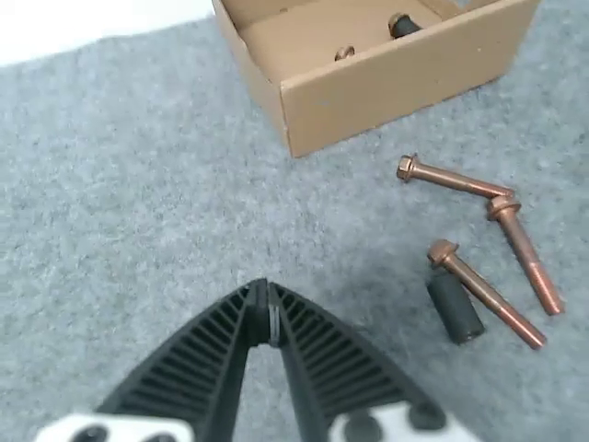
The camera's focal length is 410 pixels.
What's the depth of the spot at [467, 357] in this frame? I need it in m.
0.225 metres
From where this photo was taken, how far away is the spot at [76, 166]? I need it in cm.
33.0 centimetres
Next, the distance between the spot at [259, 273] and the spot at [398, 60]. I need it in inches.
6.5 inches
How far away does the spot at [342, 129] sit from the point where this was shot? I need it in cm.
30.4 centimetres
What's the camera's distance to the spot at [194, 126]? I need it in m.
0.340 metres
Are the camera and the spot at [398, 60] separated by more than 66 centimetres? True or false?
False
